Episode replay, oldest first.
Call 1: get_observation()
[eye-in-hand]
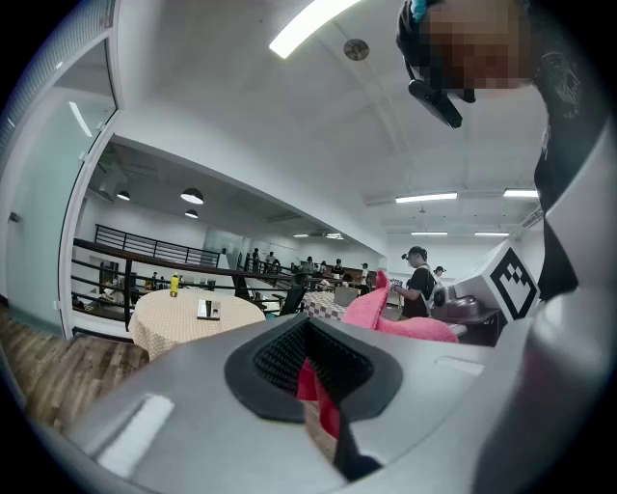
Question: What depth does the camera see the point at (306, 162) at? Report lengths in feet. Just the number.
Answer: 10.0

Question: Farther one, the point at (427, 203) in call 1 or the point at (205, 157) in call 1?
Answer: point at (427, 203) in call 1

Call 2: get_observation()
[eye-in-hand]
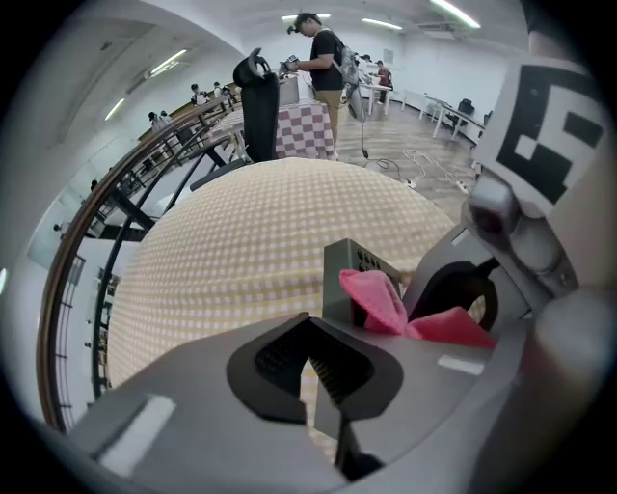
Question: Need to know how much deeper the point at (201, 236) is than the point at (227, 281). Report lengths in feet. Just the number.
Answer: 0.2

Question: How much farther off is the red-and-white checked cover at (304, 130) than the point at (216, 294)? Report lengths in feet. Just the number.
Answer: 3.1

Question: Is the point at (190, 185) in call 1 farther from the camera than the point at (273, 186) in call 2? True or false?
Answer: true

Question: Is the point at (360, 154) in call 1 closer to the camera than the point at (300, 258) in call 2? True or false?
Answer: false

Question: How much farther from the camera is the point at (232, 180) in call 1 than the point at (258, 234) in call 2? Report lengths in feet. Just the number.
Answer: 5.4

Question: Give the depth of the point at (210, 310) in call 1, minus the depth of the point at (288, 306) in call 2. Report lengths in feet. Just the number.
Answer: 2.4

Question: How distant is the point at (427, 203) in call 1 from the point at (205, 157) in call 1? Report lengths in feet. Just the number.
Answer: 20.7

